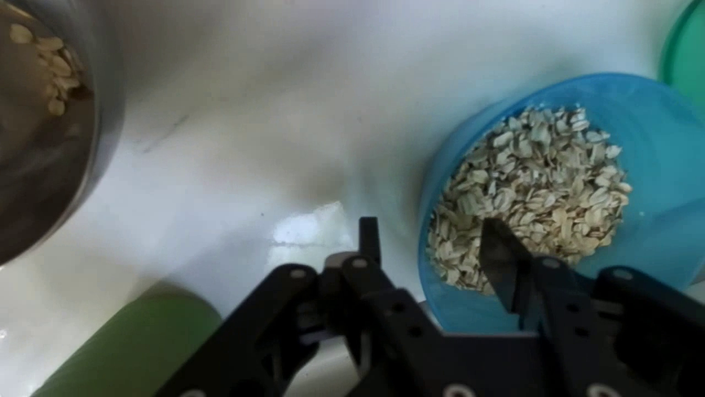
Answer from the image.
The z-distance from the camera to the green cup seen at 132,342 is fifteen centimetres.
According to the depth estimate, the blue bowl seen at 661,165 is seventeen centimetres from the camera.
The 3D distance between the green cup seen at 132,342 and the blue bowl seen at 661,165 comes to twenty-two centimetres.
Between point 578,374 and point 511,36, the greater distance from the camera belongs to point 511,36.
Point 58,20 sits fifteen centimetres from the camera.
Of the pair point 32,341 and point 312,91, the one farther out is point 32,341.
